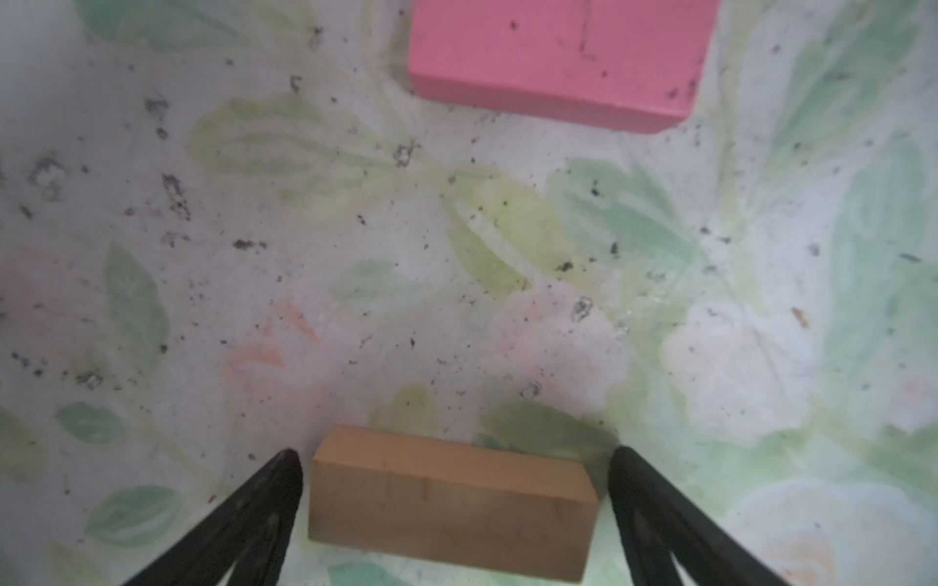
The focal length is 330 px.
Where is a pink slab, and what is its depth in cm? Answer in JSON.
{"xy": [587, 62], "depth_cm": 6.7}
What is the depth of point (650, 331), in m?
0.09
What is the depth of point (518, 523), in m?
0.09
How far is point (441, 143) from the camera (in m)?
0.09
